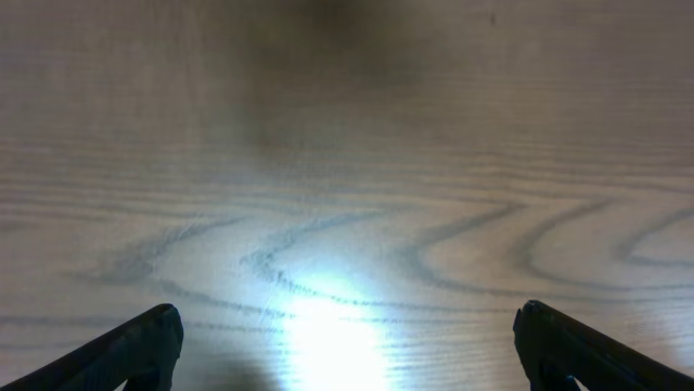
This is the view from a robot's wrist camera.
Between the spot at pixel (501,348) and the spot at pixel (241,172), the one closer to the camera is the spot at pixel (241,172).
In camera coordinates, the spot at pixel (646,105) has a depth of 29 centimeters.
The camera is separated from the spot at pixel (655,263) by 31 centimeters.
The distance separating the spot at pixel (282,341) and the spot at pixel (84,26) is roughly 26 centimeters.
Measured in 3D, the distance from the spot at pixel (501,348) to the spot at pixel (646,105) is 24 centimeters.
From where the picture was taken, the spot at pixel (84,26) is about 23 centimeters away.
